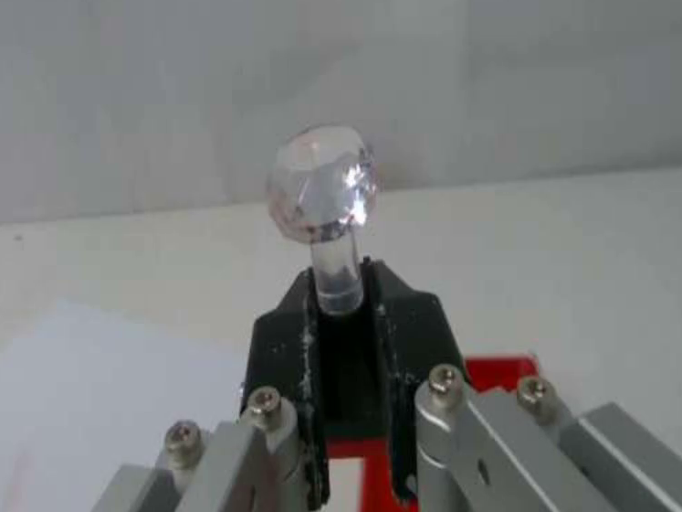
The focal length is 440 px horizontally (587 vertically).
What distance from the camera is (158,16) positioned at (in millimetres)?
368

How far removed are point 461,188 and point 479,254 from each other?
8.5 centimetres

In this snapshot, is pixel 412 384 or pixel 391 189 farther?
pixel 391 189

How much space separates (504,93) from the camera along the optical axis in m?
0.365

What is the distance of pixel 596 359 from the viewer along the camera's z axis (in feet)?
0.813

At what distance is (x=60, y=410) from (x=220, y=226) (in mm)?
180

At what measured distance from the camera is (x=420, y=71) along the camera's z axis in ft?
1.199

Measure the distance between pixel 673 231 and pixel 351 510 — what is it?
27.2 centimetres

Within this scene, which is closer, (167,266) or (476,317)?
(476,317)

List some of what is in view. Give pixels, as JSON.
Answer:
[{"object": "clear round knob", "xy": [323, 185]}]

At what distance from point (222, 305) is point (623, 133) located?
0.338 m

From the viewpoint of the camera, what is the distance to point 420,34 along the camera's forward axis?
0.353m

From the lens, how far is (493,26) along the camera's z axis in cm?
34.5

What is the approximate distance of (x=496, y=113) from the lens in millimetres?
373

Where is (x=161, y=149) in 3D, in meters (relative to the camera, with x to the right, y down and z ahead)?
(-0.175, -0.078, 0.420)

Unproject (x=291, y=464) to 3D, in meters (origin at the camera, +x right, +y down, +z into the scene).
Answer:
(-0.010, 0.031, 0.088)

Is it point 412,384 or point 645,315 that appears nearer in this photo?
point 412,384

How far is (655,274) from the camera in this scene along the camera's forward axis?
0.951ft
